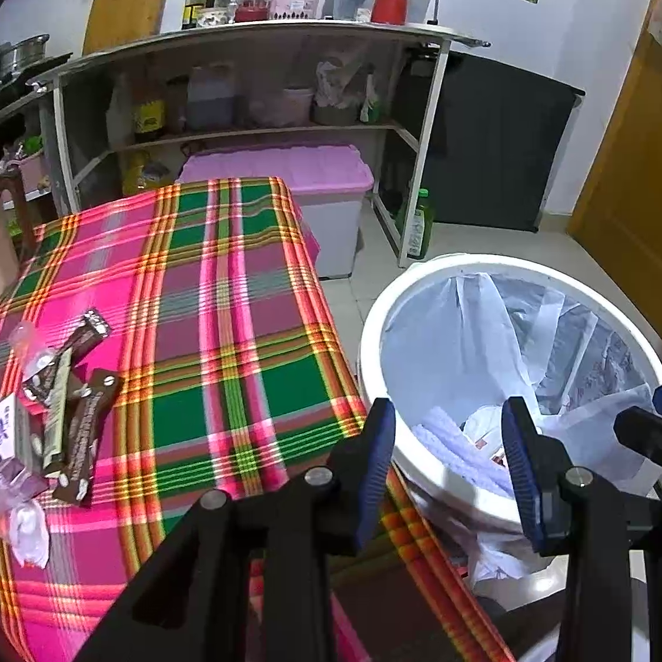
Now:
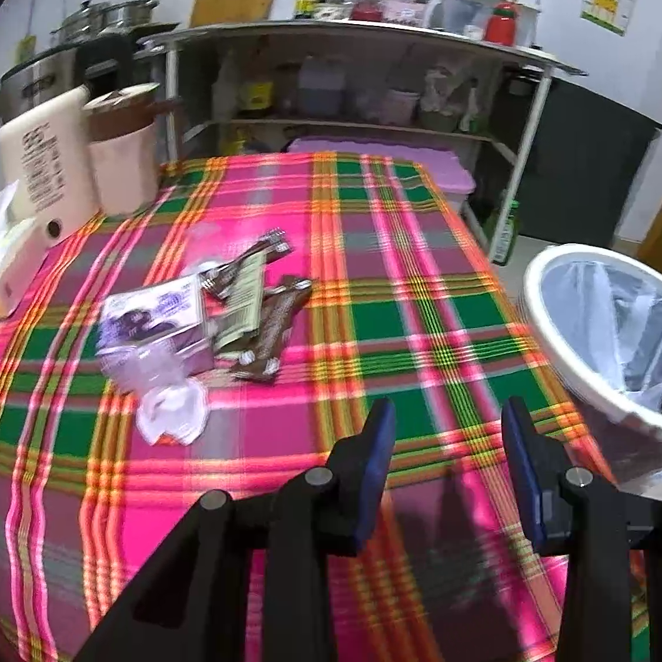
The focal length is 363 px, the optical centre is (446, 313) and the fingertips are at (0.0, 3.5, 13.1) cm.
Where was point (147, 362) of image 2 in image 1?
out of view
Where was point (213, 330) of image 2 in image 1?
[39, 449]
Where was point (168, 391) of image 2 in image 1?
[23, 513]
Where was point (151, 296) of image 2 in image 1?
out of view
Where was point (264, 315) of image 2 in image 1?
[71, 429]
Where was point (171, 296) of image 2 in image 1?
out of view
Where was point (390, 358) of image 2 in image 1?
[188, 469]
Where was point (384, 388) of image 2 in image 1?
[181, 508]
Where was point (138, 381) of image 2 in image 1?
[0, 506]
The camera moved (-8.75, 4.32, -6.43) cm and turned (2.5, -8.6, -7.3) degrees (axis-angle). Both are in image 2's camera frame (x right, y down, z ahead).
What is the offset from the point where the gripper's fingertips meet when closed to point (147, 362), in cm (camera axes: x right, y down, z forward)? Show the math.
Match in image 1: out of view, so can't triangulate
Estimated depth ≈ 14.3 cm
Right of the camera ≈ -15.9 cm
Down from the camera ≈ 2.6 cm
Offset = (right, down, depth) - fingertips = (-15.9, 2.6, 14.3) - (0.0, 3.5, 13.1) = (-15.9, -0.9, 1.2) cm
Between the fingers? no
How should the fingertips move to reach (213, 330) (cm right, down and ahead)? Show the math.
Match in image 1: (39, 449)
Lens distortion: too large to triangulate
Estimated depth ≈ 18.6 cm
Right of the camera ≈ -14.0 cm
Down from the camera ≈ 1.0 cm
Offset = (right, down, depth) - fingertips = (-14.0, 1.0, 18.6) - (0.0, 3.5, 13.1) = (-14.0, -2.5, 5.5) cm
Between the fingers? no
